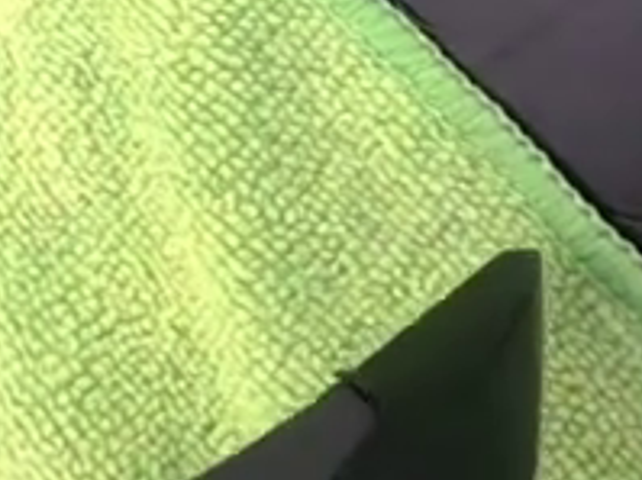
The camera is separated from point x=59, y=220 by 5.3 inches.
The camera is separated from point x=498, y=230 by 4.4 inches.
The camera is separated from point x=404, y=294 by 4.6 inches.
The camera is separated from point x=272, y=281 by 4.8 inches.
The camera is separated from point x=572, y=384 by 4.3 inches.
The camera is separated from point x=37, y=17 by 5.3 inches.
